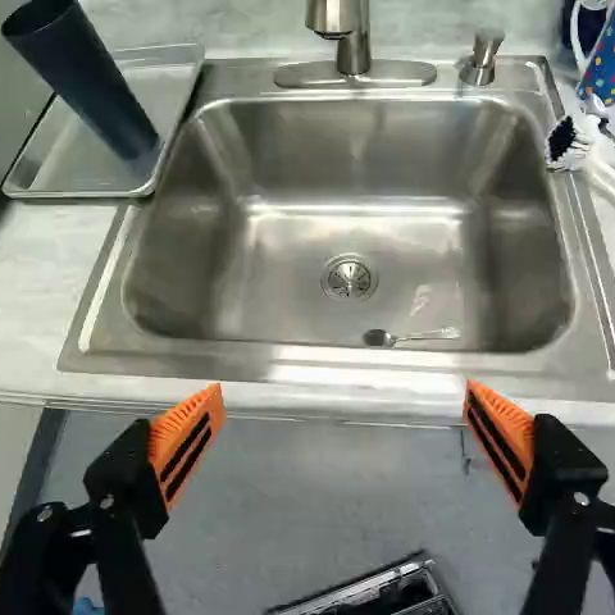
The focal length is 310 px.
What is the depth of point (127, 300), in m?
0.375
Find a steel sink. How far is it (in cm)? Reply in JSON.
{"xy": [347, 229], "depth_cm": 64.3}
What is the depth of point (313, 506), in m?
1.055
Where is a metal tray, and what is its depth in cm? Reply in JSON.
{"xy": [39, 169], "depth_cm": 45.5}
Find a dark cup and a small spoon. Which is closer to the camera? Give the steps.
Dark cup: pixel (78, 77), depth ≈ 34.0 cm
Small spoon: pixel (413, 336), depth ≈ 55.8 cm
Compare the depths: 34.0 < 55.8
Answer: dark cup
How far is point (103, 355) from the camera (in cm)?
35.0
